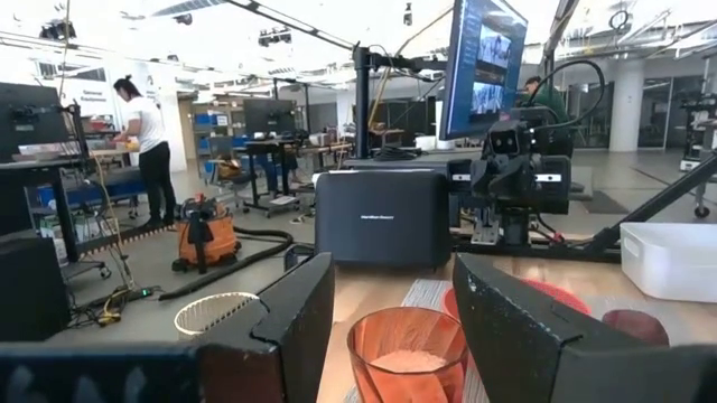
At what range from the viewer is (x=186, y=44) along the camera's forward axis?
4.926 m

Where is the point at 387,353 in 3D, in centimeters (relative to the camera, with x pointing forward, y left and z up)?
(30.7, -2.1, -12.6)

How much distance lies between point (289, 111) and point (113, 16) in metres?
2.469

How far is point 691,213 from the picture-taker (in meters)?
3.441

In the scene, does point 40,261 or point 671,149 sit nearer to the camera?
point 40,261

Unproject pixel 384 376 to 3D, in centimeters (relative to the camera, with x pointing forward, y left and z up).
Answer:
(23.2, -1.5, -11.0)

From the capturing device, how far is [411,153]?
1.305 m

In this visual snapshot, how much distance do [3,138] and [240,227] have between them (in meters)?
1.984

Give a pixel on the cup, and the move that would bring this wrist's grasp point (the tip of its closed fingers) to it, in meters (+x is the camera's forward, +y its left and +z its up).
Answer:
(406, 353), offset (0.196, -0.027, -0.106)

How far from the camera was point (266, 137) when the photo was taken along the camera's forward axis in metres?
4.456

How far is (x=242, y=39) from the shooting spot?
5.030 meters

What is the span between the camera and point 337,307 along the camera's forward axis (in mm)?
554

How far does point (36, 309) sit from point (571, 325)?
264.9 cm

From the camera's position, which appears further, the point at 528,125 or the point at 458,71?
the point at 458,71

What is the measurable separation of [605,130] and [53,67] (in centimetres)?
751.8

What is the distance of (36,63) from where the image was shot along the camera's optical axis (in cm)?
440.1

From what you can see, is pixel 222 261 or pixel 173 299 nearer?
pixel 173 299

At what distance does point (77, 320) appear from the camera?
2.190 meters
